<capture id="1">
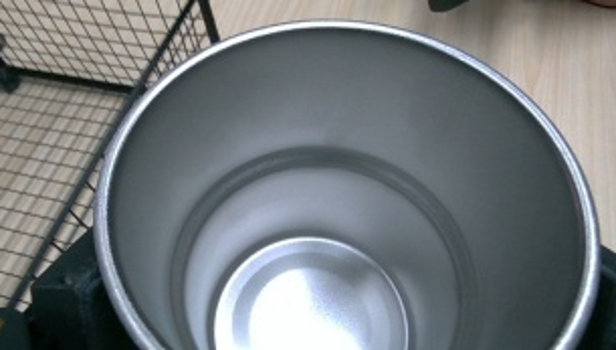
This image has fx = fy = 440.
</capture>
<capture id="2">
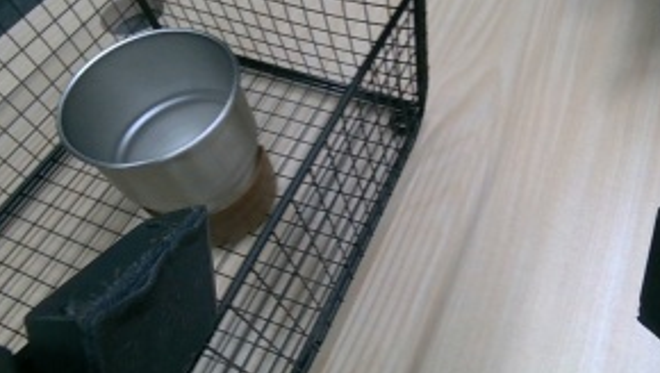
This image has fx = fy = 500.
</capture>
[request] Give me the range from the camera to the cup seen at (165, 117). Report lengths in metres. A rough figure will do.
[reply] 0.27
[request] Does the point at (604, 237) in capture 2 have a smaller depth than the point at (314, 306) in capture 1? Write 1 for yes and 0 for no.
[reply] 0
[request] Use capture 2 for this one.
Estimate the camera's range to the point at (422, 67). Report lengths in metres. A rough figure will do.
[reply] 0.27
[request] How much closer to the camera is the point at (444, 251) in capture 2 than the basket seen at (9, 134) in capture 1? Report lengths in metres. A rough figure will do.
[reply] 0.06
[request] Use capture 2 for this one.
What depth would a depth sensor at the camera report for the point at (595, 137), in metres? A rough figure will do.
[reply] 0.28
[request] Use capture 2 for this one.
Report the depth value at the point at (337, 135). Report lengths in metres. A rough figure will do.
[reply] 0.31
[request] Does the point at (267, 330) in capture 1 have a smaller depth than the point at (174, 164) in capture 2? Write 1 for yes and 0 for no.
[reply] 1
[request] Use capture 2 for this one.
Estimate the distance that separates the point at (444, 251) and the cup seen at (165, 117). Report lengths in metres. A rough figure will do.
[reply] 0.17
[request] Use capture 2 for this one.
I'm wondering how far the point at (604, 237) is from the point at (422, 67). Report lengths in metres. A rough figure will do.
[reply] 0.14
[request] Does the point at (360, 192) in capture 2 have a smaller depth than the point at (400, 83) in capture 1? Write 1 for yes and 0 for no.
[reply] 0
